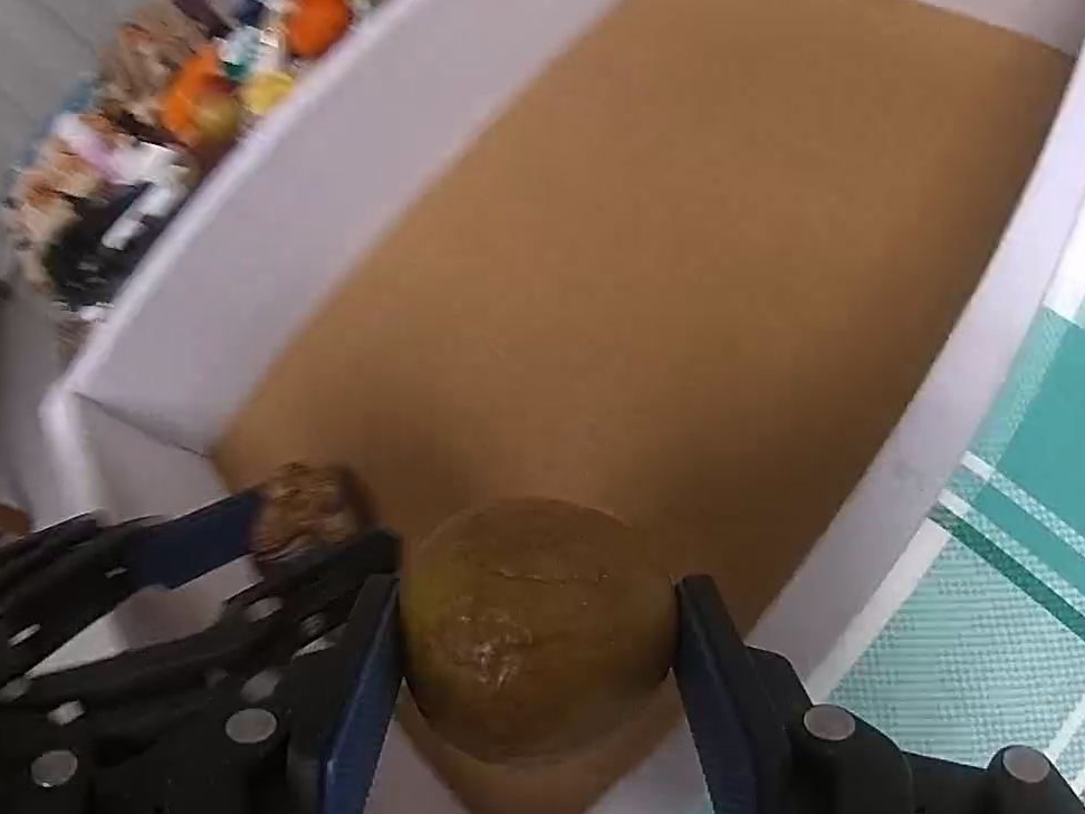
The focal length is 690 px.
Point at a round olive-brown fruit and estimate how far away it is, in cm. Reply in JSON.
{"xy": [534, 609], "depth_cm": 9.7}
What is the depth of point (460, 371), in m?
0.303
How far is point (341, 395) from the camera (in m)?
0.328
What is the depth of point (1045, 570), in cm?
17.7
